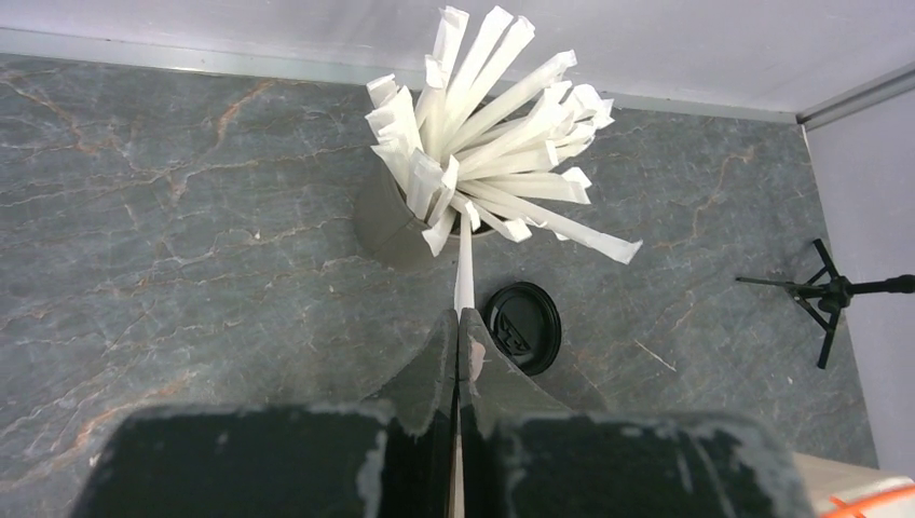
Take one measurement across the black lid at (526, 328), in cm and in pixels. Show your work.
Real size ≈ 9.2 cm
Opposite edges: (506, 287), (546, 368)
Size in pixels = √((546 − 506)² + (368 − 287)²) = 90 px
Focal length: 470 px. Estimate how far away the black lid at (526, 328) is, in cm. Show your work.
Distance from the camera = focal length × real size ÷ size in pixels = 470 × 9.2 ÷ 90 = 48.0 cm
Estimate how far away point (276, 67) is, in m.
0.445
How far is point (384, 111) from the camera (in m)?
0.234
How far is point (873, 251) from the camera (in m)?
0.687
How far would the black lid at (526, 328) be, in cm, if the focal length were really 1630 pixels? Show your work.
Distance from the camera = focal length × real size ÷ size in pixels = 1630 × 9.2 ÷ 90 = 166.6 cm
